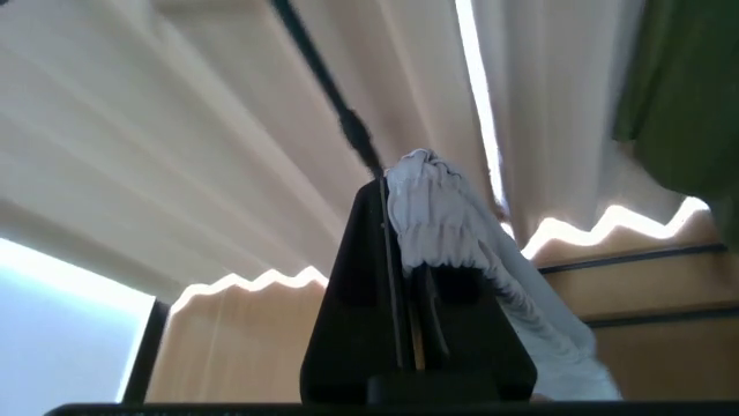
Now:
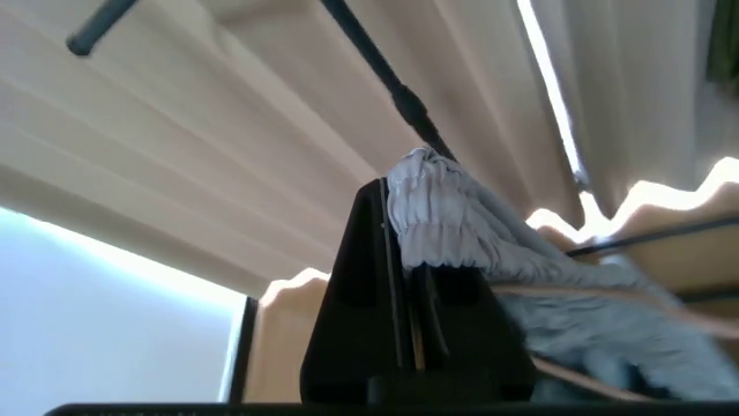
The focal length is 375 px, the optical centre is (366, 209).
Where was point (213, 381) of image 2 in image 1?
[106, 393]
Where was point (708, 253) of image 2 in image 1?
[598, 284]
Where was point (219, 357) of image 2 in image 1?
[118, 366]
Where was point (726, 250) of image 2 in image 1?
[612, 282]
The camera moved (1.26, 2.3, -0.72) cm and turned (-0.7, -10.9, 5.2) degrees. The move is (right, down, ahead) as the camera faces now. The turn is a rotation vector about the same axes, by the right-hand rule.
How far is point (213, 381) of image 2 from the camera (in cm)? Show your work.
In image 1: (106, 393)
Lens distortion: small
With the camera's turn undone = (106, 393) rotated by (0.7, 10.9, -5.2) degrees = (216, 387)
Disparity in y = 387 - 381 = 6 px, too small to triangulate
Depth by eye ~ 152.6 cm
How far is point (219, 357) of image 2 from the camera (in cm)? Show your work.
In image 1: (118, 366)
Lens distortion: small
With the camera's turn undone = (118, 366) rotated by (0.7, 10.9, -5.2) degrees = (224, 363)
Disparity in y = 363 - 357 = 6 px, too small to triangulate
Depth by eye ~ 157.2 cm
